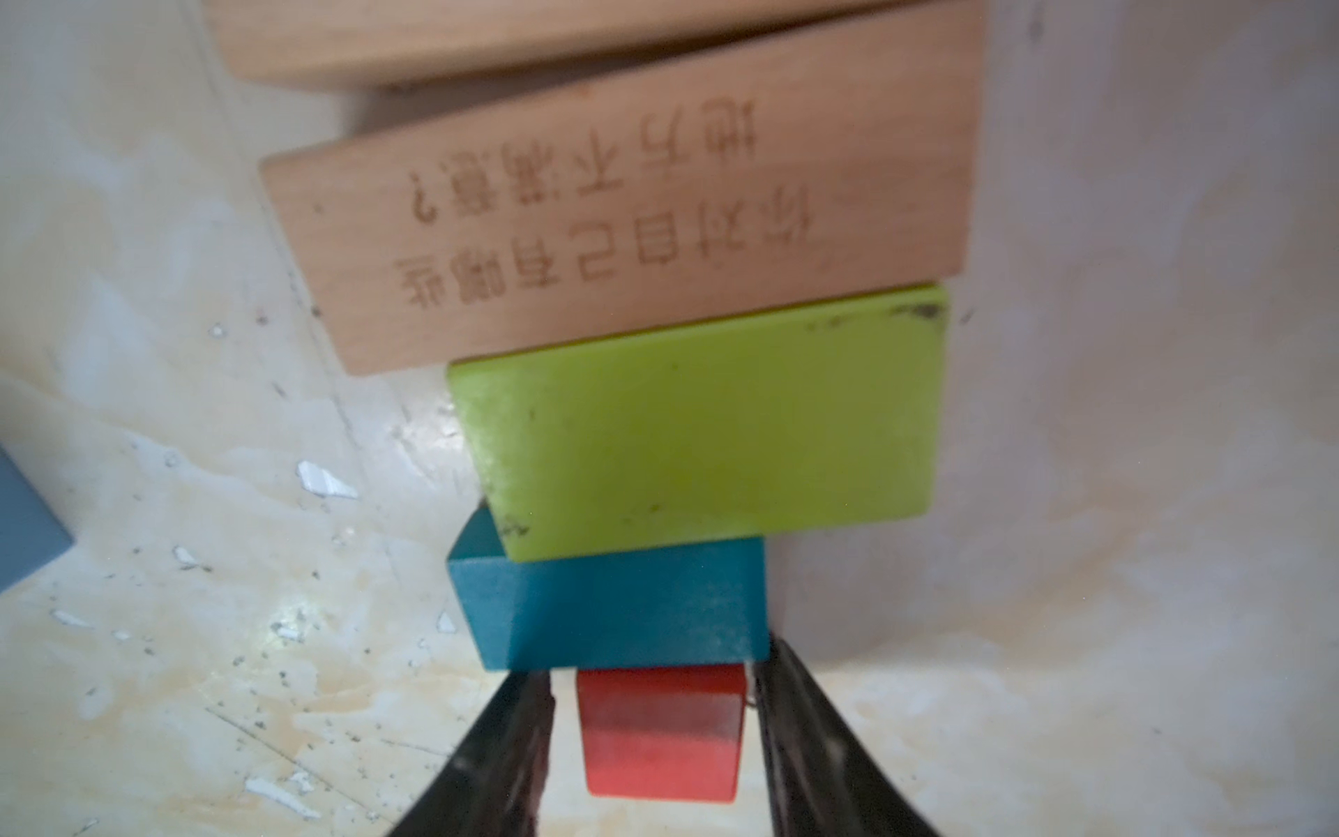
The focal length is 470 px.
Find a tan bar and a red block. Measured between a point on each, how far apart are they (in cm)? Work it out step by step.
Tan bar: at (616, 217), depth ≈ 5.2 cm
Red block: at (663, 732), depth ≈ 8.6 cm
Difference in the image plane ≈ 7.5 cm
Depth difference = 8.6 - 5.2 = 3.4 cm
Total distance = sqrt(difference in the image plane^2 + depth difference^2) = sqrt(7.5^2 + 3.4^2) = 8.2 cm
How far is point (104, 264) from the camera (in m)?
0.07
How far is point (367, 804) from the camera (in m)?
0.13
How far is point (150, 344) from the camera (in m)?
0.08
